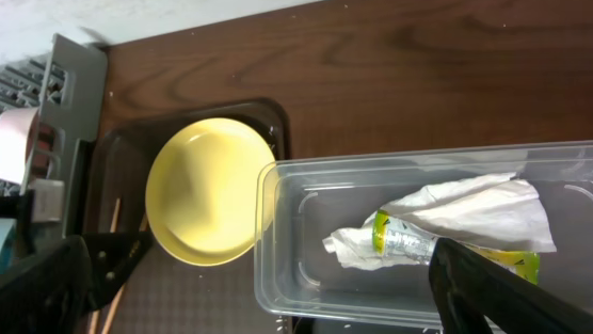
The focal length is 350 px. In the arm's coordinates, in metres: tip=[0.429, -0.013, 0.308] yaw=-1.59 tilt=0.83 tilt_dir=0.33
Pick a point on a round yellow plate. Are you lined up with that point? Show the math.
Round yellow plate: pixel (213, 157)
Spot straight below the gripper: (356, 264)
Error right in the image ≈ -0.175 m
Error up in the image ≈ 0.135 m
Image right, in the arm's axes = (cos(yaw), sin(yaw)) = (cos(-1.59), sin(-1.59)) = (-0.019, -1.000)
Image up, in the arm's axes = (-sin(yaw), cos(yaw)) = (1.000, -0.019)
Move = error right × image right + error up × image up = -0.175 × (-0.019, -1.000) + 0.135 × (1.000, -0.019) = (0.138, 0.172) m
Goal = tip + move = (0.429, -0.013) + (0.138, 0.172) = (0.567, 0.159) m
Distance to move = √(0.138² + 0.172²) = 0.221 m
Lined up (within 0.02 m)? 0.221 ≥ 0.02, so no
